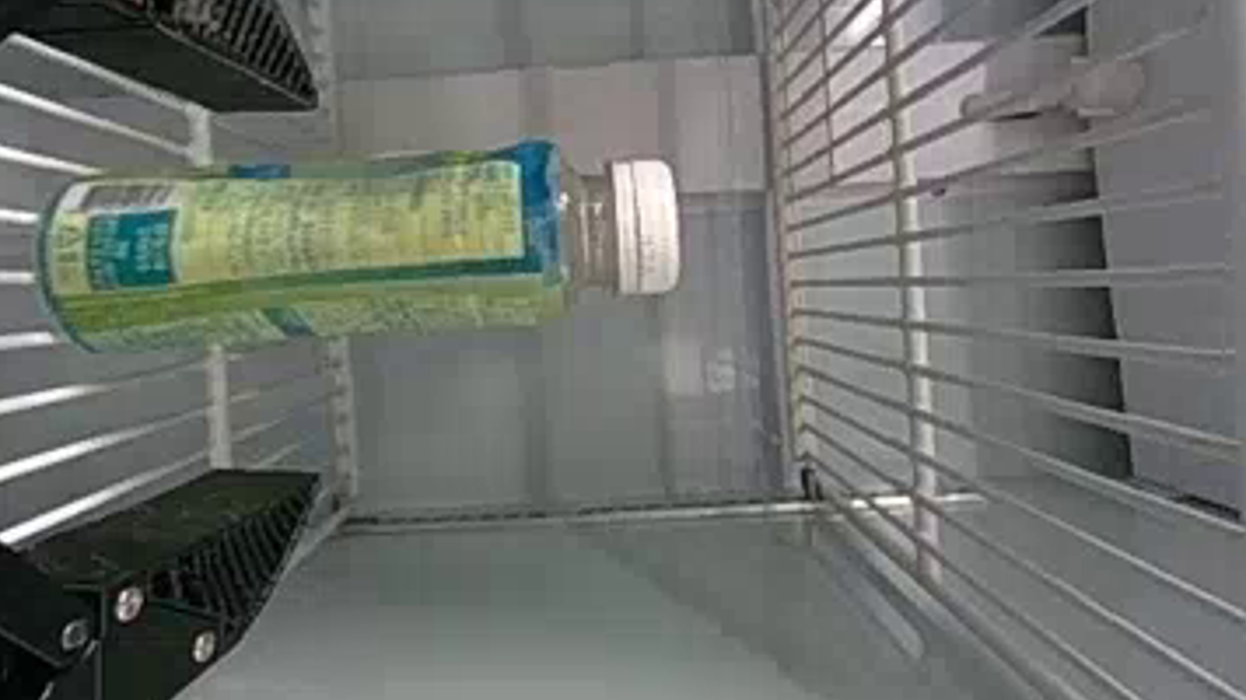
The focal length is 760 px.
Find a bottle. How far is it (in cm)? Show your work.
Position in the image: (250, 253)
Edge pixels: (39, 274), (677, 220)
Size in the image = sqrt((677 - 39)**2 + (274 - 220)**2) = 640 px
True size ~ 17.7 cm
Distance = focal length * true size / size in the image = 760 * 17.7 / 640 = 21.0 cm
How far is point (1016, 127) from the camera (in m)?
0.465
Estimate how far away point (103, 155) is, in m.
0.449
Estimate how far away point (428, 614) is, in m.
0.325
